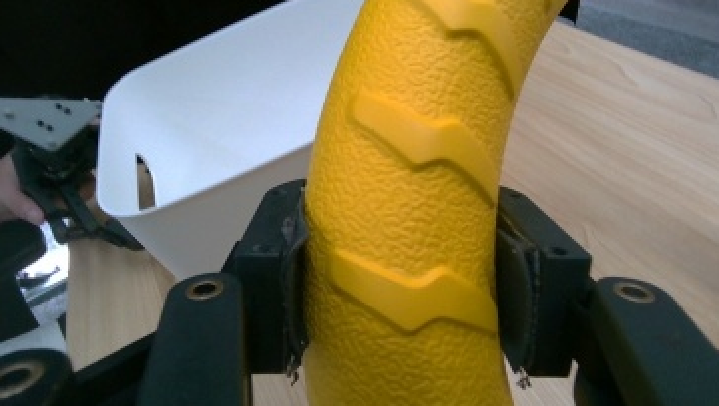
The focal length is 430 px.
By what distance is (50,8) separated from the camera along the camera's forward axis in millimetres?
1019

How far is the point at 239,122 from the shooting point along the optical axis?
0.386 m

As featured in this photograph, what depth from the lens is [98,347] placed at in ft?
1.166

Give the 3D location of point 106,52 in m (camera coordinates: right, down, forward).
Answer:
(-0.674, -0.401, 1.128)

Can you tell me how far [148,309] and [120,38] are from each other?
1.031 meters

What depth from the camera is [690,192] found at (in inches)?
12.41

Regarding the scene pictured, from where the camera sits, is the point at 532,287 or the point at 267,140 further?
the point at 267,140

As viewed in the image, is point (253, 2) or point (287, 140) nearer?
point (287, 140)

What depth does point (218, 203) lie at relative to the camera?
9.14 inches

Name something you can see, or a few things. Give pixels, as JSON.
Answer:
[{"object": "ring", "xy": [423, 152]}]

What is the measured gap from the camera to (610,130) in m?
0.373

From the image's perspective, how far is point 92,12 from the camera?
1.062m

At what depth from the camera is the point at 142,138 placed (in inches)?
13.16

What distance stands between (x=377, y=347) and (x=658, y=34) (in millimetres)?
1753

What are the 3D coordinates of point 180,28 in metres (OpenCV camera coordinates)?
(-0.502, -0.488, 1.188)

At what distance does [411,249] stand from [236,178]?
0.563ft

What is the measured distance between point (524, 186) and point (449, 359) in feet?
1.028
